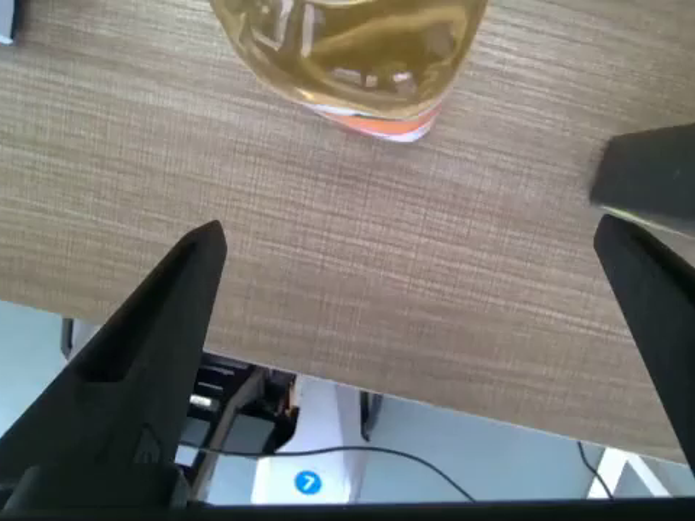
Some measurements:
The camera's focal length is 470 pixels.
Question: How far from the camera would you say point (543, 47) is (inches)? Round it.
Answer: 8

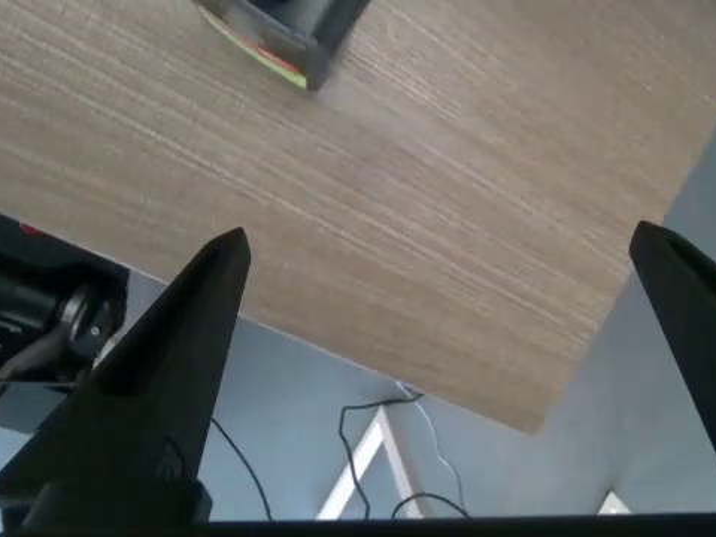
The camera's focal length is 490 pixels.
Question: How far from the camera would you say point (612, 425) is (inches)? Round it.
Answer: 48

